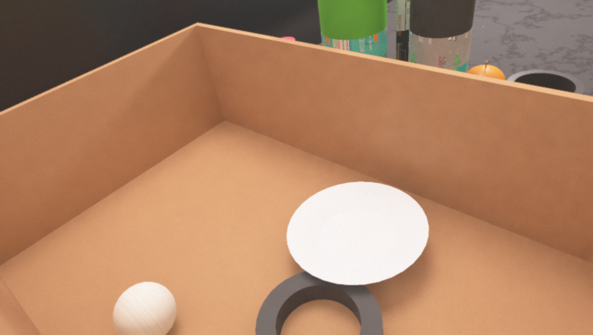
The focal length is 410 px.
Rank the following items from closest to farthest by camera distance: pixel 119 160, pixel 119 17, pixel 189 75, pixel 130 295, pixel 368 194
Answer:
pixel 130 295 < pixel 368 194 < pixel 119 160 < pixel 189 75 < pixel 119 17

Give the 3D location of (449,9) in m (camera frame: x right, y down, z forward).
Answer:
(0.176, -0.182, 0.470)

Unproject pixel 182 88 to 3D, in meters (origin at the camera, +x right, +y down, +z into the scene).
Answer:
(-0.175, -0.120, 0.625)

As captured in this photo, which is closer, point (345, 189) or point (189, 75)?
point (345, 189)

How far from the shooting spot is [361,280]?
0.375m

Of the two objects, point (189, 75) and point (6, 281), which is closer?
point (6, 281)

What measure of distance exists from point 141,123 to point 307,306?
363 millimetres

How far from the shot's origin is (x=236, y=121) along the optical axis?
27.06 inches

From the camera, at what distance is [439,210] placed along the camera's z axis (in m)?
0.475

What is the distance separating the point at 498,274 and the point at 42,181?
1.763ft

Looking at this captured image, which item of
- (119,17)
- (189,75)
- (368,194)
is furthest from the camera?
(119,17)

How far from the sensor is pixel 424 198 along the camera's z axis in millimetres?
493

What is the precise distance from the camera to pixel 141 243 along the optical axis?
503 millimetres

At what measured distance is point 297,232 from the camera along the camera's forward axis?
0.444 metres

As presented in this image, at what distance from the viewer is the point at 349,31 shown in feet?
1.669

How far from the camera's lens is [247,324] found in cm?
39.5

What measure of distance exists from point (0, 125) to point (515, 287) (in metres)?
0.568

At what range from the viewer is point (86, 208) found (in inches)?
22.44

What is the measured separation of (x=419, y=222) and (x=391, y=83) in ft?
0.490

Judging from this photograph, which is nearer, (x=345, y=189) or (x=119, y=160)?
(x=345, y=189)

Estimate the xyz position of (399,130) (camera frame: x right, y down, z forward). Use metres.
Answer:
(0.116, -0.041, 0.461)

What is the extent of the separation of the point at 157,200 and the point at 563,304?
48.0 centimetres

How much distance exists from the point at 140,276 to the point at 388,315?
27.5cm
